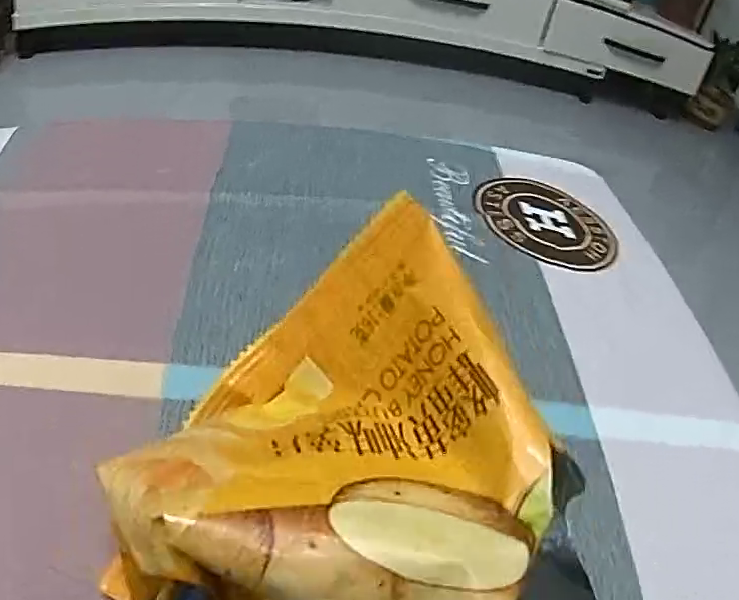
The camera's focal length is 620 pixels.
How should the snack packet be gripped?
Gently, without crushing it
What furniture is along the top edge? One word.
Cabinet
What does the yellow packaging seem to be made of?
Thin, flexible plastic film
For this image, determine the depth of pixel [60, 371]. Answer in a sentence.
I'd estimate 7.5 inches.
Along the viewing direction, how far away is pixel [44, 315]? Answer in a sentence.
That's 8.1 inches.
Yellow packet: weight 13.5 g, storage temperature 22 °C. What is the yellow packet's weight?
The yellow packet weighs 13.5 g.
